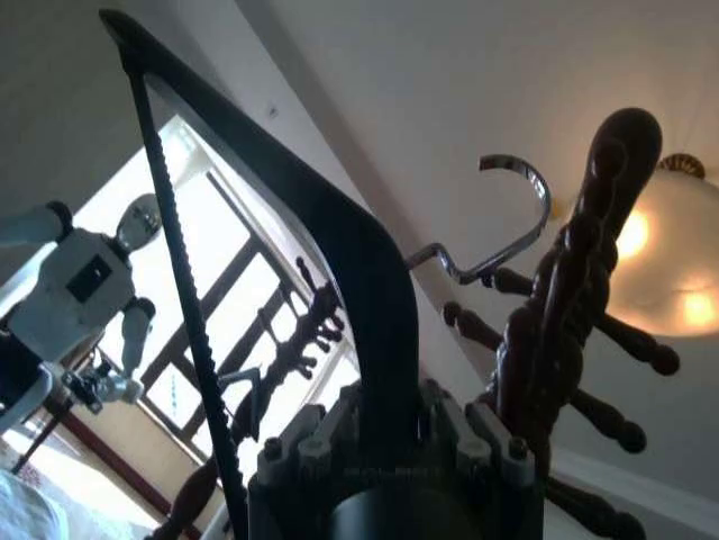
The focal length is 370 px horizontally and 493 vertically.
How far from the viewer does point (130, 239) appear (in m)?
1.502

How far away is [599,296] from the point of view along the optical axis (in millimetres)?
410

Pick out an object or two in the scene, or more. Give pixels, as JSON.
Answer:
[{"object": "thin black triangular hanger", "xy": [336, 242]}]

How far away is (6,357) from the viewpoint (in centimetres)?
131.9

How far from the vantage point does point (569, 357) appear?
1.241ft

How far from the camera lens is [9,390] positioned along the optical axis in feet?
4.335
